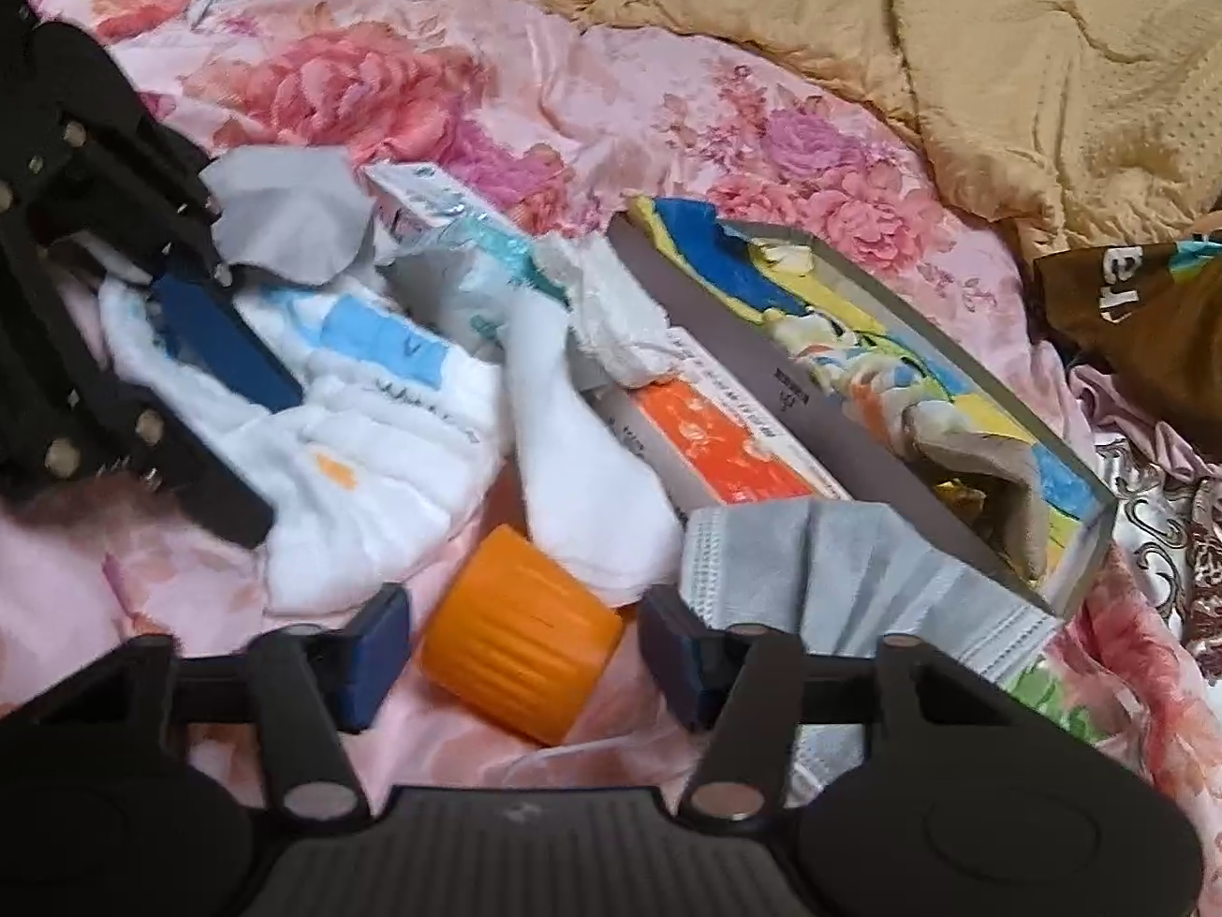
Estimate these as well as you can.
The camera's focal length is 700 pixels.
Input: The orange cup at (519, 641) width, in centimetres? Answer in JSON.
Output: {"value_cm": 3.8}
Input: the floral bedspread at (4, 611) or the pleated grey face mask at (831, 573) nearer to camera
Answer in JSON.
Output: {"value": "floral bedspread"}
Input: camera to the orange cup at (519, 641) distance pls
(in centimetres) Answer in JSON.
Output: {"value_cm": 14.7}
